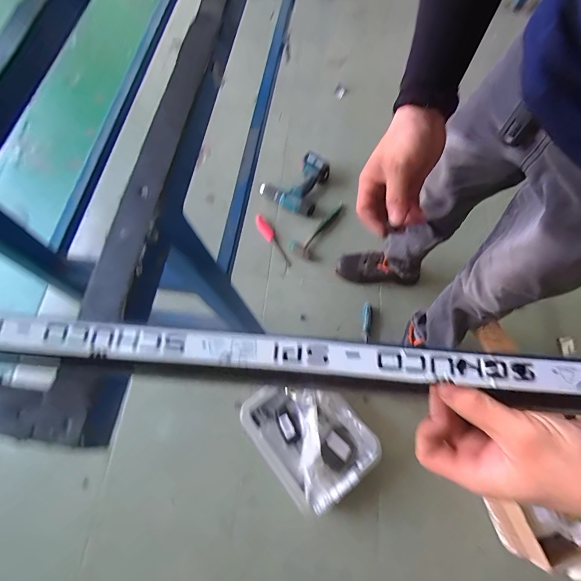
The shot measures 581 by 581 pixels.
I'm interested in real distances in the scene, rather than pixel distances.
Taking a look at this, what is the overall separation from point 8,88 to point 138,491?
114.3 cm

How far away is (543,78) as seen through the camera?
433 millimetres

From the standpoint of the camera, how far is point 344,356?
25.8 cm

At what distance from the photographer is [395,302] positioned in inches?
46.64

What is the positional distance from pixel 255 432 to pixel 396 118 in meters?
0.922

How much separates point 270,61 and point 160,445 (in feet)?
4.118

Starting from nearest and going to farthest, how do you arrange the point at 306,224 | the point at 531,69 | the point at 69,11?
the point at 531,69 < the point at 69,11 < the point at 306,224

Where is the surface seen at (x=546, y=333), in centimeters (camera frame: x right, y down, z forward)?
(90.0, 15.0, 120.2)

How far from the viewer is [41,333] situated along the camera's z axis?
0.890 ft

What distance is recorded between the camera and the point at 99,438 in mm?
345

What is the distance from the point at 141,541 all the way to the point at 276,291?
0.912 metres

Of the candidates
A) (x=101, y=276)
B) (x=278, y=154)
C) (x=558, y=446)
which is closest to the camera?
(x=558, y=446)

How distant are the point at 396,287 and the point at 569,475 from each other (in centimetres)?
102.7

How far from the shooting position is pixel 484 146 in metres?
0.569

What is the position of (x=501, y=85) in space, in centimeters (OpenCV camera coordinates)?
(31.9, -31.0, 51.7)

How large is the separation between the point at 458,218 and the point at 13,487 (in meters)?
1.474

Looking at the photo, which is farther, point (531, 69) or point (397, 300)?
point (397, 300)

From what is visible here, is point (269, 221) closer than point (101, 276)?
No

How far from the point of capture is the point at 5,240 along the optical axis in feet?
1.888

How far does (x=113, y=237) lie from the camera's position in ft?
1.284

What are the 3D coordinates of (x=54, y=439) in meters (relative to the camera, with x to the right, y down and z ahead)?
(-0.216, 0.136, 0.312)

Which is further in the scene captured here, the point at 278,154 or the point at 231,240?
the point at 278,154

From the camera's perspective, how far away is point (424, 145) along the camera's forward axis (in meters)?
0.359
